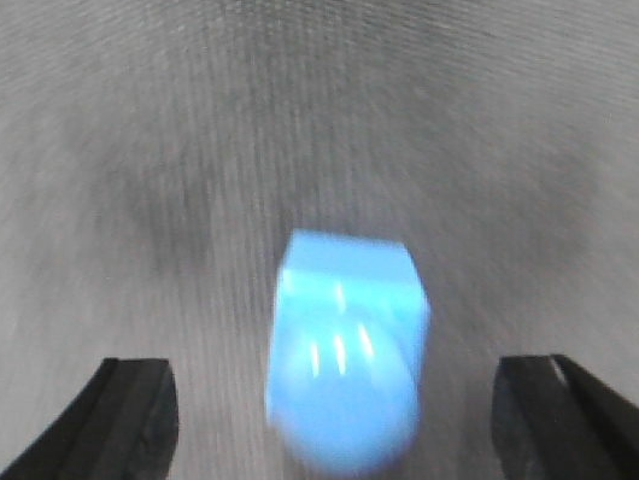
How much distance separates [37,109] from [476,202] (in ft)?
0.371

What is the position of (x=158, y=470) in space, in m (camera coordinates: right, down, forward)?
(-0.027, 0.038, 0.101)

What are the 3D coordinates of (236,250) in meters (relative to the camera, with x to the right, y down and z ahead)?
(-0.022, 0.003, 0.162)

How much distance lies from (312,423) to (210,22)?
97mm

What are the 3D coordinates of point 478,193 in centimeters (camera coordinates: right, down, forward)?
(4.1, -1.2, 15.5)

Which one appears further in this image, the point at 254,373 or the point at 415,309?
the point at 254,373

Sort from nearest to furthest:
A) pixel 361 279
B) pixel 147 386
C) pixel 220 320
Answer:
1. pixel 147 386
2. pixel 361 279
3. pixel 220 320

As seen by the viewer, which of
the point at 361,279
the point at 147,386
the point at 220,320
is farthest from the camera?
the point at 220,320

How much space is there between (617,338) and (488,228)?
1.83 inches

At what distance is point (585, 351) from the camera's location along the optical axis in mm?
163

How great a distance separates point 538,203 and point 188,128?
9.2 centimetres

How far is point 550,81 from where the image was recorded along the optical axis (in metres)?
0.146

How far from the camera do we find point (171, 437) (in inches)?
4.37

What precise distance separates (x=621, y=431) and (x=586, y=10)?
10.3cm

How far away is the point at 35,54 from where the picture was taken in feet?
0.488

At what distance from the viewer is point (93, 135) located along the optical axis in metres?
0.153

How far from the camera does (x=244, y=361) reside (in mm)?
171

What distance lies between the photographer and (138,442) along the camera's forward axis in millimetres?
91

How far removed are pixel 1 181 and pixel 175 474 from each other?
9.6cm

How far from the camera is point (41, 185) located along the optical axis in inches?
6.18

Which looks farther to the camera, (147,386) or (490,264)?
(490,264)

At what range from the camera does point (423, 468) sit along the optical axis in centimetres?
17.6
